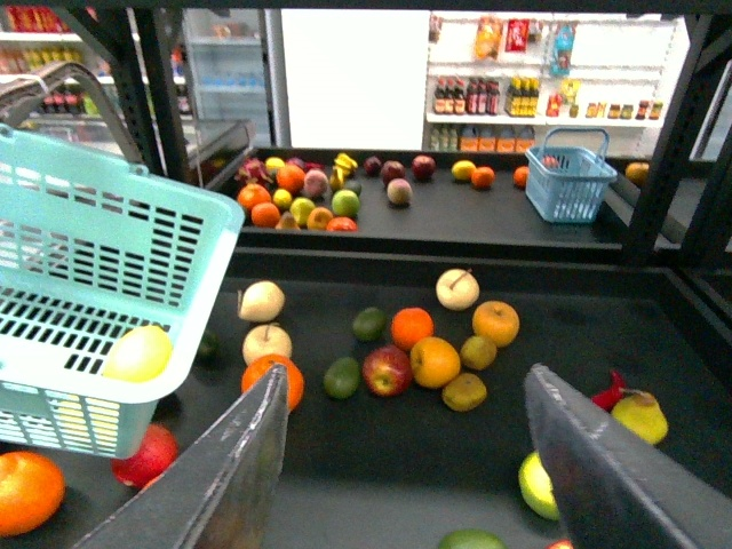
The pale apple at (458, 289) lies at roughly 94.0 cm from the camera.
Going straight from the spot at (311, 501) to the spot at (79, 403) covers 34.2 cm.
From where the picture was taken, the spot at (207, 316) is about 40.3 cm away.
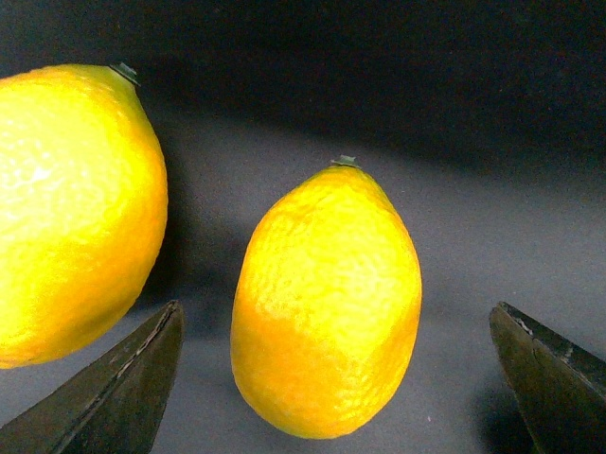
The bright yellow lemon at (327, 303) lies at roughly 9.2 cm from the camera.
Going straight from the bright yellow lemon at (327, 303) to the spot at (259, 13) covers 11.8 cm.
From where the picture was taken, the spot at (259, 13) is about 14.6 cm away.
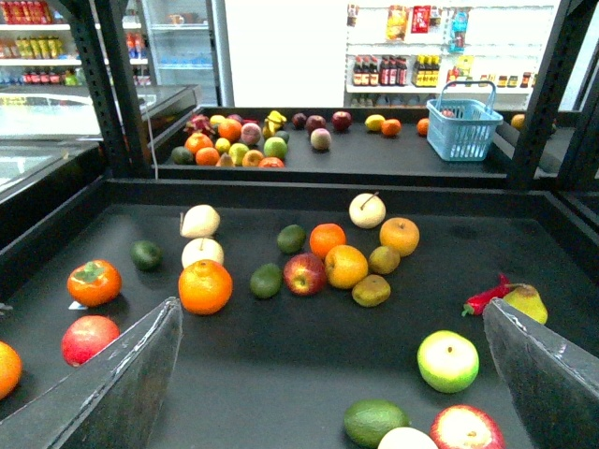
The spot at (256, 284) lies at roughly 69.8 cm from the camera.
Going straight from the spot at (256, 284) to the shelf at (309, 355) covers 16.9 cm.
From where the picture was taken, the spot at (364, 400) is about 49.6 cm away.
